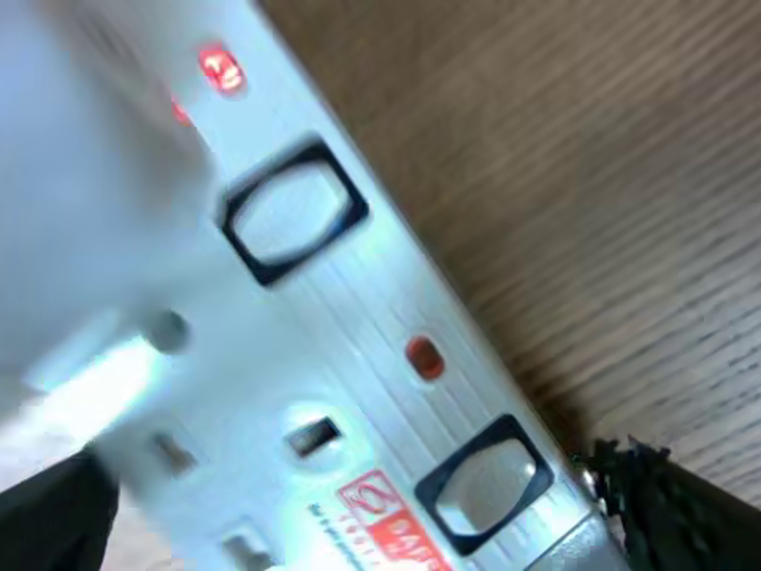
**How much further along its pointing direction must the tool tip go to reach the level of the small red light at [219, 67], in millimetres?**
11 mm

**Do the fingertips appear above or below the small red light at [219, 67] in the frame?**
below

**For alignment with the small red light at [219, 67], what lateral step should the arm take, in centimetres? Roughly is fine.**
left by 2 cm

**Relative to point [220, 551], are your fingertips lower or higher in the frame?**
higher

